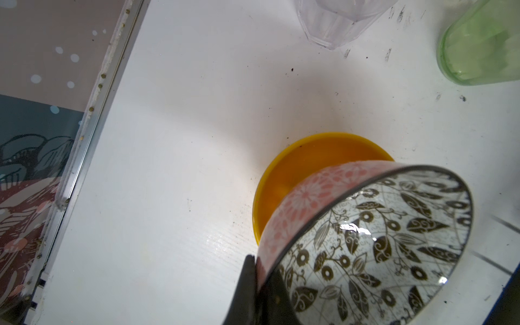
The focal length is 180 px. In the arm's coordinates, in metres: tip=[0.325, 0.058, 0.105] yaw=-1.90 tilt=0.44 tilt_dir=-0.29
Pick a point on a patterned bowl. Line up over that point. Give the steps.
Patterned bowl: at (363, 240)
Going straight down, the gripper lands at: (258, 231)
Gap right in the picture ≈ 0.073 m
Gap up in the picture ≈ -0.003 m
Picture right, in the arm's axes = (cos(yaw), sin(yaw)) = (cos(-1.90), sin(-1.90)) = (-0.323, -0.946)
Picture up, in the arm's axes = (-sin(yaw), cos(yaw)) = (0.946, -0.323)
Move = gap right × picture right + gap up × picture up = 0.073 × (-0.323, -0.946) + (-0.003) × (0.946, -0.323) = (-0.026, -0.068) m
Goal = tip + move = (0.325, 0.058) + (-0.026, -0.068) = (0.299, -0.010) m
Length of the move = √((-0.026)² + (-0.068)²) = 0.073 m
Already lined up (within 0.02 m)? 0.073 ≥ 0.02, so no
